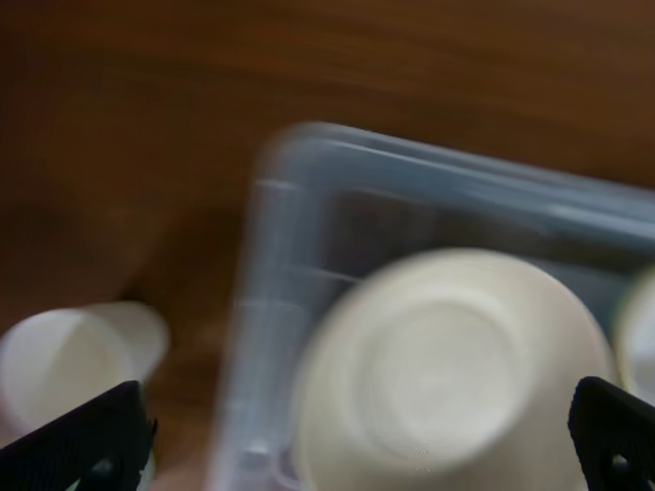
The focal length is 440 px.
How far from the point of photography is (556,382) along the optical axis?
0.967ft

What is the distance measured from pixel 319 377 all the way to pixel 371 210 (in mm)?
127

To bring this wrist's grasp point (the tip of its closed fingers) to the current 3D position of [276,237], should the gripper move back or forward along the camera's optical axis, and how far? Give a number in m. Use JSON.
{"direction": "forward", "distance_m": 0.143}

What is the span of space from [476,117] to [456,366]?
0.184m

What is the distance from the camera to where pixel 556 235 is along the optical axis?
0.321 m

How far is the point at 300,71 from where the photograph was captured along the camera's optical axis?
0.335m

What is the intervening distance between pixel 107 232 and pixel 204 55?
15.5 centimetres

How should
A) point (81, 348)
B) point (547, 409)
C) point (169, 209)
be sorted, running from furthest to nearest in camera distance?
1. point (169, 209)
2. point (547, 409)
3. point (81, 348)

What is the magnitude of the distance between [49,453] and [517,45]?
35.9 centimetres

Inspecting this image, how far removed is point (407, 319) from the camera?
0.302 metres

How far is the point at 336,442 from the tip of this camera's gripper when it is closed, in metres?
0.224

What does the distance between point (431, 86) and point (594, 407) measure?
28.8 centimetres

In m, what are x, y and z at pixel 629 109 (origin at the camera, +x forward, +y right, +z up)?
(0.314, 0.229, 0.103)

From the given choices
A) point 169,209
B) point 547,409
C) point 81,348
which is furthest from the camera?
point 169,209

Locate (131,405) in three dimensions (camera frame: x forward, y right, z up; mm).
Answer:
(92, -39, -32)

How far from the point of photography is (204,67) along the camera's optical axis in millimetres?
342

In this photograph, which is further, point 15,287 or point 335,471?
point 15,287

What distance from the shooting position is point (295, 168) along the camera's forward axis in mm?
213

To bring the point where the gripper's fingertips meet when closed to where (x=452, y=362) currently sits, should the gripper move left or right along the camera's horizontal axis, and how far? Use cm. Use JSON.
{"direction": "right", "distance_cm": 8.2}

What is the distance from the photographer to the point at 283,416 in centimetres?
26.8

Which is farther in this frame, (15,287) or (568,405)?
(15,287)

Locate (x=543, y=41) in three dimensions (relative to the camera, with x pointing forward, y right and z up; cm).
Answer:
(31.7, 16.2, 15.3)

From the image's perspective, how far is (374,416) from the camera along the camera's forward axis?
1.019 ft

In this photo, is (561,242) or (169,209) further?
(169,209)

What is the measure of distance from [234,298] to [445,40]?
253 mm

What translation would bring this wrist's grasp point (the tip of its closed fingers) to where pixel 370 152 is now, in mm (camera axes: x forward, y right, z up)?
(110, 13, 77)

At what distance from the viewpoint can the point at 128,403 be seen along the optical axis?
91 millimetres
